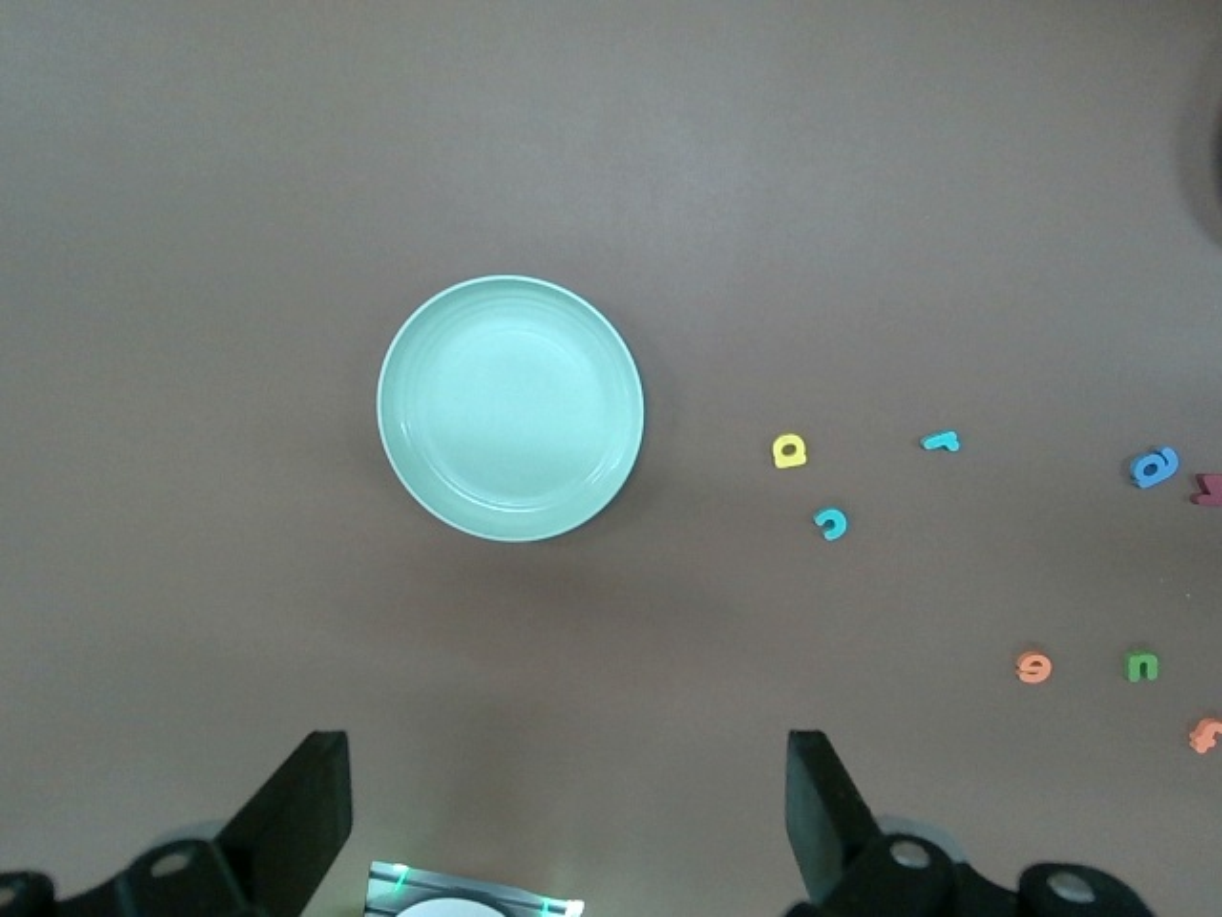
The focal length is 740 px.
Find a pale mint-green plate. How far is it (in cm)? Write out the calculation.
Location: (510, 402)
Edges: (379, 408), (642, 408)
Apparent size = 642 - 379 = 263 px
Actual size: about 19.6 cm
Depth = focal length * actual size / apparent size = 740 * 19.6 / 263 = 55.1 cm
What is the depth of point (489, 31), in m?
0.513
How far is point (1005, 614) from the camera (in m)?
0.601
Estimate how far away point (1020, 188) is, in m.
0.527
